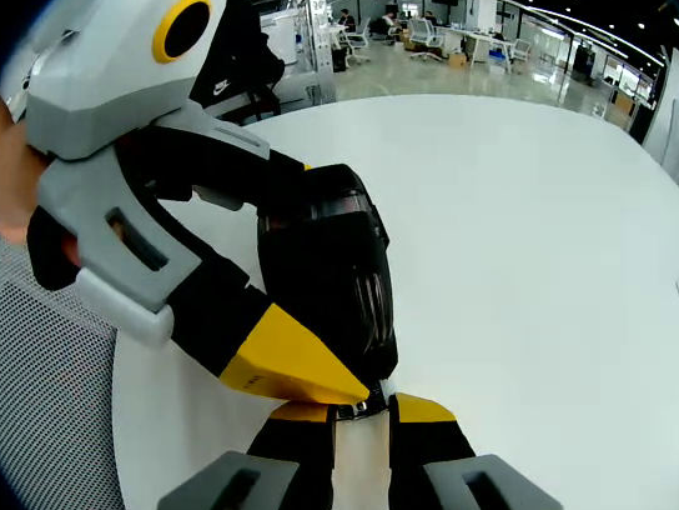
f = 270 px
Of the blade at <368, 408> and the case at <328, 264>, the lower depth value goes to the case.
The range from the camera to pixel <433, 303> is 152 millimeters.
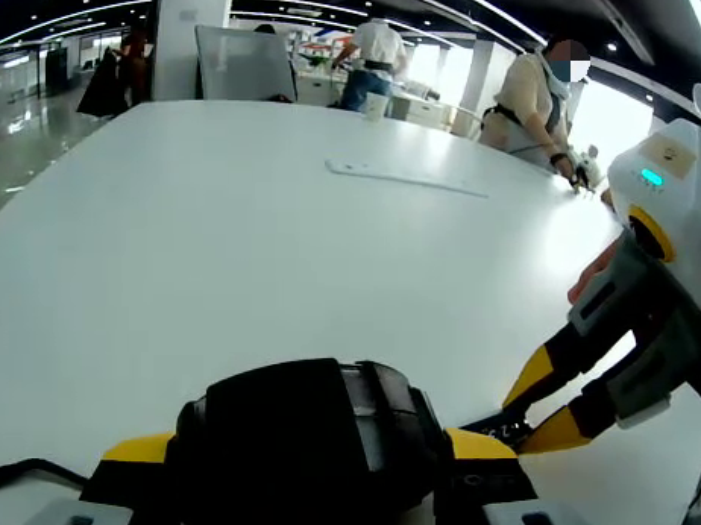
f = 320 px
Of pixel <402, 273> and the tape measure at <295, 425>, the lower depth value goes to the tape measure at <295, 425>.
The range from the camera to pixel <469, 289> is 297 millimeters.
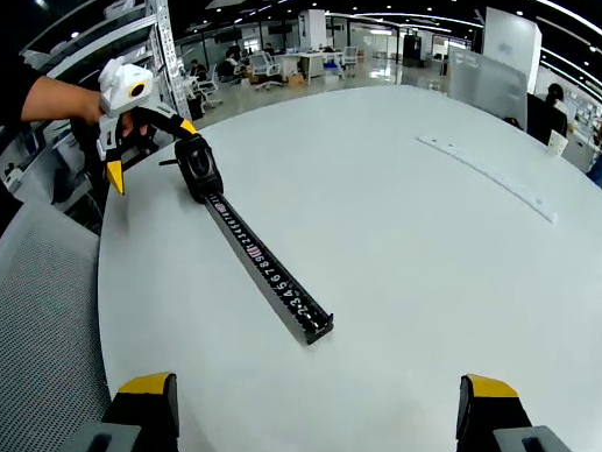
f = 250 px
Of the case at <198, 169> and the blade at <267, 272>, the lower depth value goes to the blade.
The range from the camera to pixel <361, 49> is 4211 millimeters.
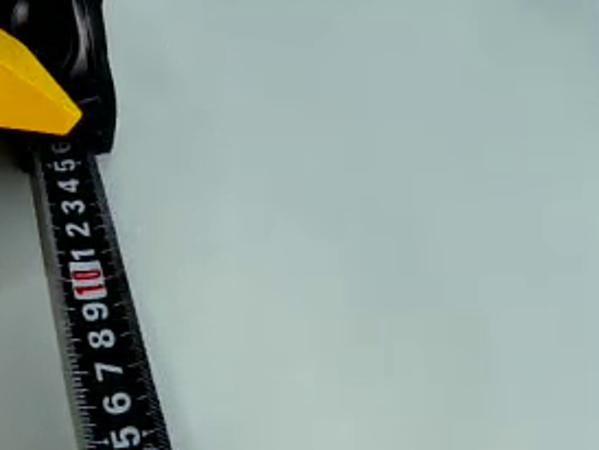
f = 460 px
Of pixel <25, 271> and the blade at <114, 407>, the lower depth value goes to the blade at <114, 407>.
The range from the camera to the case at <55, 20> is 135 millimeters.
